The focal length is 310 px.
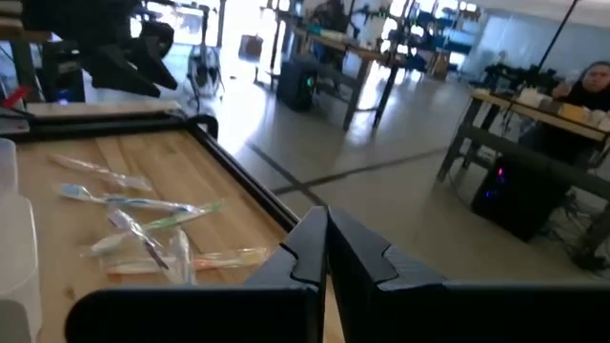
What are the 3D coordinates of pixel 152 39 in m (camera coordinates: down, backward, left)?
(-0.181, -0.430, 0.210)

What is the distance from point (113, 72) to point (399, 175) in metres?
2.674

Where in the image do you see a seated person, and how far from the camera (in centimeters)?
(590, 86), 209.4 centimeters

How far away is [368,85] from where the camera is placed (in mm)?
4220

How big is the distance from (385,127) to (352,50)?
1.080m

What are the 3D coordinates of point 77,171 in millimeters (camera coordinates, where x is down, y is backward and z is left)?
(2, -503, 368)

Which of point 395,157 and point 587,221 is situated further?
point 395,157

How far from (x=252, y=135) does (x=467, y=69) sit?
139.65 inches

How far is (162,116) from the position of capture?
72.8 cm

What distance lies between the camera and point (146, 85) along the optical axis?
15.45 inches

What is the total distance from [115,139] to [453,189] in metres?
2.780

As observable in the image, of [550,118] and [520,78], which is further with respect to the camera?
[520,78]

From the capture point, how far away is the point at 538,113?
2080mm

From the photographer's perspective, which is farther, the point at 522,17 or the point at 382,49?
the point at 522,17

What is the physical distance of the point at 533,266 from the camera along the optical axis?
201.3 cm

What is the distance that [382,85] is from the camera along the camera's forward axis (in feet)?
13.705

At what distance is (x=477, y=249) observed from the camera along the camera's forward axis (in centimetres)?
205.6

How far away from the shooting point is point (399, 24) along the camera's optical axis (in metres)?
3.754
